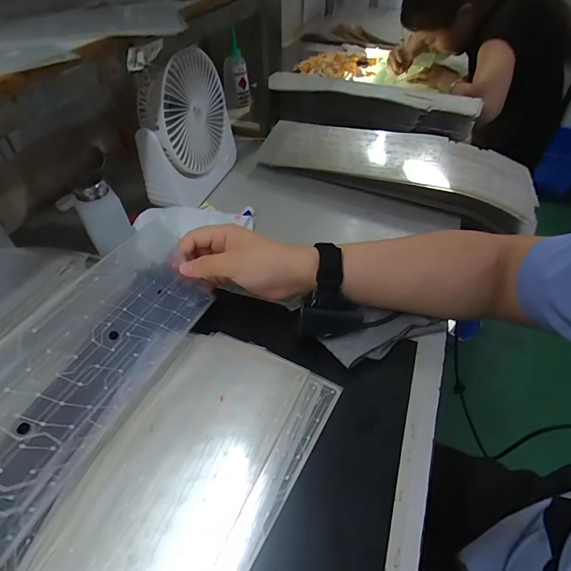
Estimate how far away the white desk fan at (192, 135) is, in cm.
53.8
